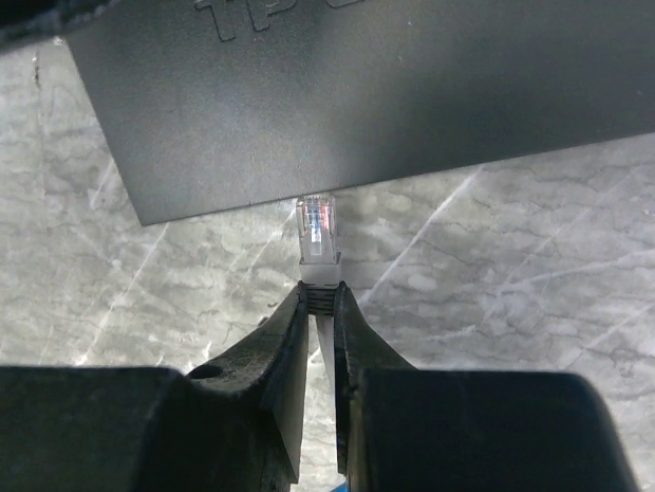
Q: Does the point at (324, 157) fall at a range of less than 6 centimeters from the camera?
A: No.
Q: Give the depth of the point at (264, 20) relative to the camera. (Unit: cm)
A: Approximately 10.6 centimeters.
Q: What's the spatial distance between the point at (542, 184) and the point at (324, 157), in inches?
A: Approximately 2.7 inches.
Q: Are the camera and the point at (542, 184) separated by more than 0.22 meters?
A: No.
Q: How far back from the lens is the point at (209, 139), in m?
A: Approximately 0.120 meters.
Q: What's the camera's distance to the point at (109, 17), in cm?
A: Approximately 10.9 centimeters.
